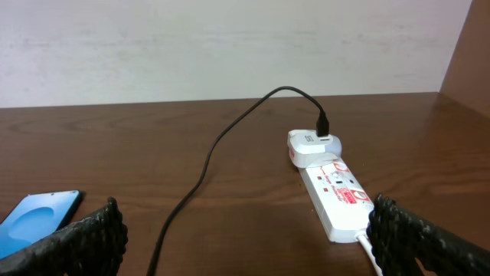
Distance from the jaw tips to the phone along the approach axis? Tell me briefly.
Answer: The phone lies ahead of the gripper tips, along the gripper axis, by 166 mm.
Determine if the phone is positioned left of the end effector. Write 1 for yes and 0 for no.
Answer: 1
